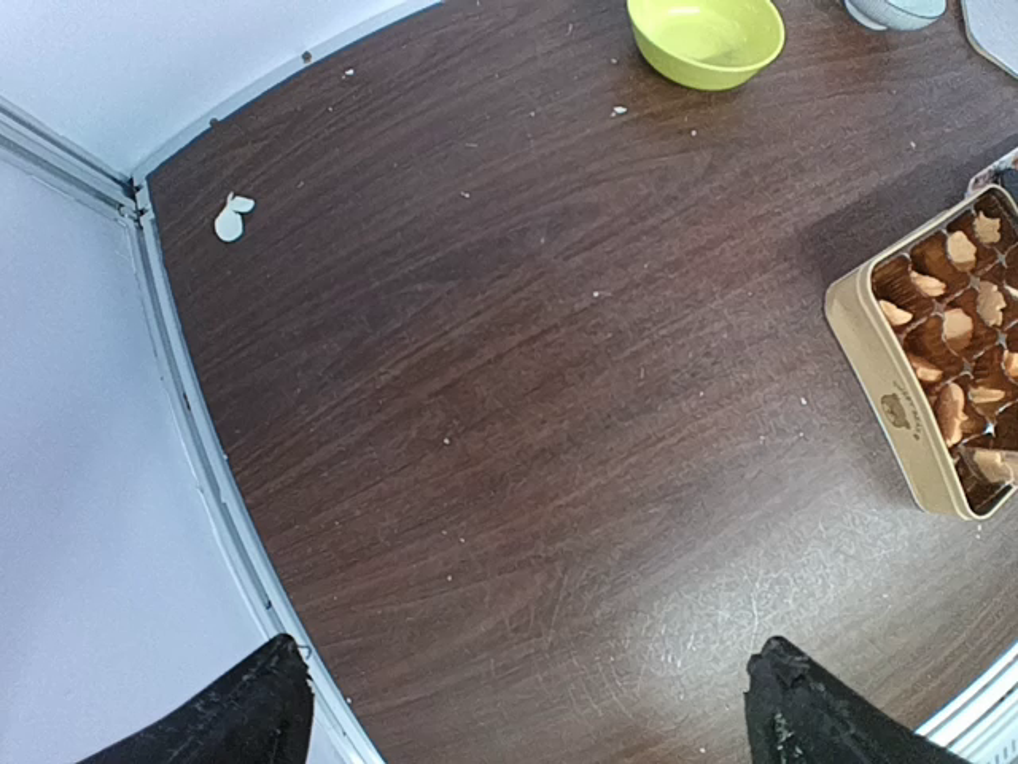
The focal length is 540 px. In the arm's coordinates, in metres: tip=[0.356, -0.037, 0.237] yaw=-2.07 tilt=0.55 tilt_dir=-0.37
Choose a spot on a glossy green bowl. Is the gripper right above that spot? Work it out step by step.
Glossy green bowl: at (705, 43)
Going straight down, the gripper lands at: (557, 530)
Gap right in the picture ≈ 0.118 m
Gap up in the picture ≈ 0.351 m
Picture right, in the arm's axes = (cos(yaw), sin(yaw)) = (cos(-2.07), sin(-2.07)) = (-0.479, -0.878)
Picture up, in the arm's axes = (-sin(yaw), cos(yaw)) = (0.878, -0.479)
Move = gap right * picture right + gap up * picture up = 0.118 * (-0.479, -0.878) + 0.351 * (0.878, -0.479) = (0.252, -0.272) m
New position = tip + move = (0.356, -0.037) + (0.252, -0.272) = (0.608, -0.309) m
Distance to move = sqrt(0.252^2 + (-0.272)^2) = 0.371 m
Lined up (within 0.02 m)? 0.371 >= 0.02, so no
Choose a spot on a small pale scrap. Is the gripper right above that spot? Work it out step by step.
Small pale scrap: at (228, 226)
Going straight down, the gripper lands at: (557, 530)
Gap right in the picture ≈ -0.244 m
Gap up in the picture ≈ 0.210 m
Picture right, in the arm's axes = (cos(yaw), sin(yaw)) = (cos(-2.07), sin(-2.07)) = (-0.479, -0.878)
Picture up, in the arm's axes = (-sin(yaw), cos(yaw)) = (0.878, -0.479)
Move = gap right * picture right + gap up * picture up = -0.244 * (-0.479, -0.878) + 0.210 * (0.878, -0.479) = (0.301, 0.114) m
New position = tip + move = (0.356, -0.037) + (0.301, 0.114) = (0.657, 0.077) m
Distance to move = sqrt(0.301^2 + 0.114^2) = 0.322 m
Lined up (within 0.02 m)? 0.322 >= 0.02, so no
